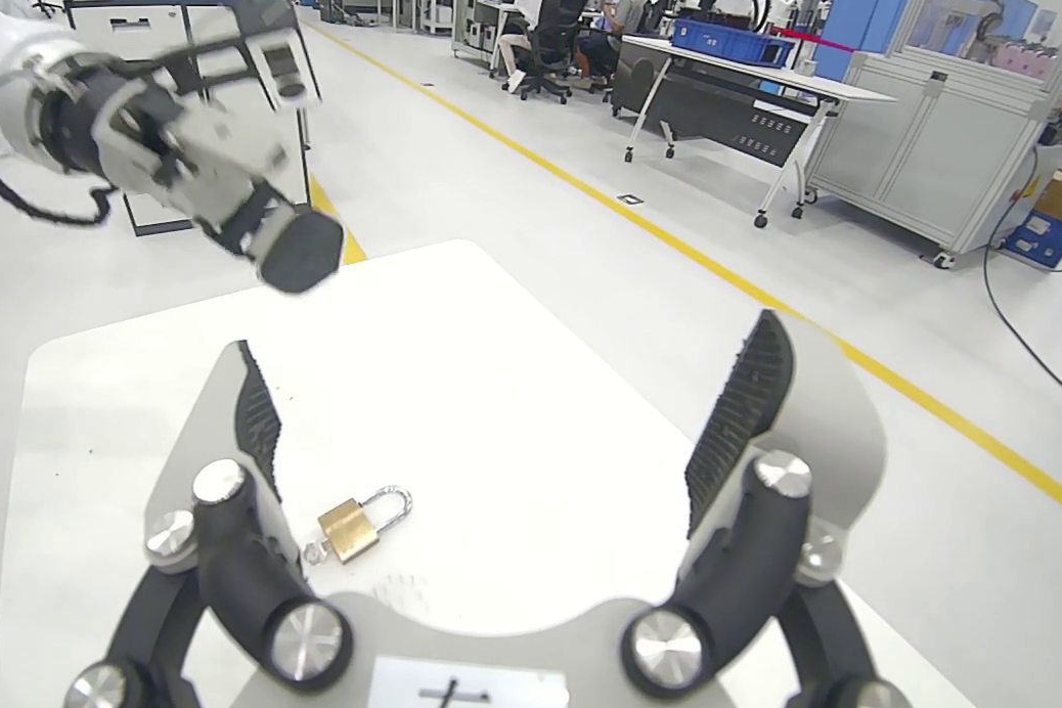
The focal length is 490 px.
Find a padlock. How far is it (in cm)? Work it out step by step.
Pixel: (351, 533)
Edges: (342, 503), (370, 546)
Apparent span = √((370 - 342)² + (546 - 503)²) = 51 px
True span ≈ 4.5 cm
Distance = focal length × true span / apparent span = 490 × 4.5 / 51 = 43.2 cm
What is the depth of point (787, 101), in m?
2.405
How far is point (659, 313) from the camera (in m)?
1.896
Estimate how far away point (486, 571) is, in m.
0.388
